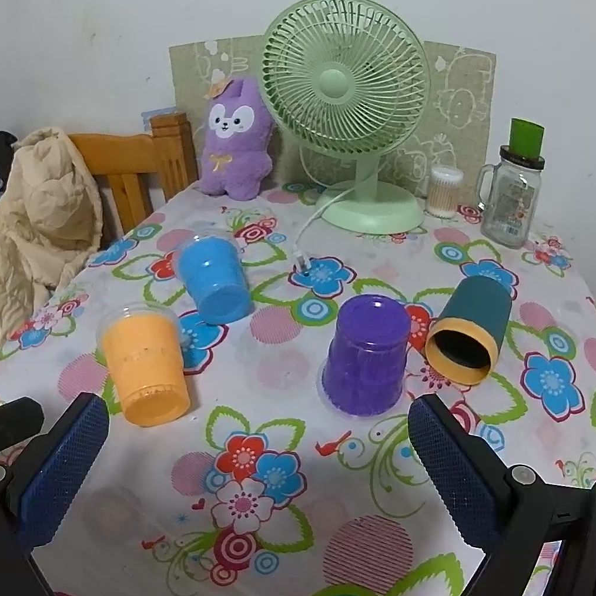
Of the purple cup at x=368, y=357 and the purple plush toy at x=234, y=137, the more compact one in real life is the purple cup.
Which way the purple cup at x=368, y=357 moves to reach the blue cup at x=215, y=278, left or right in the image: left.
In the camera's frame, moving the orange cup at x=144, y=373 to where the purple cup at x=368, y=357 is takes 15.6 cm right, 1.6 cm up and 2.0 cm back.
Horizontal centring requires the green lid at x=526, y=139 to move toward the left.
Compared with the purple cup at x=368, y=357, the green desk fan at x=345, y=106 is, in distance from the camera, farther.
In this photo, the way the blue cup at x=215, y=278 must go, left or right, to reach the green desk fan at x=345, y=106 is right.
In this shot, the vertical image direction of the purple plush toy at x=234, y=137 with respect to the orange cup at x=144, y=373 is up.
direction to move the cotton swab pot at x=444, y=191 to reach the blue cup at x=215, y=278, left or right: left
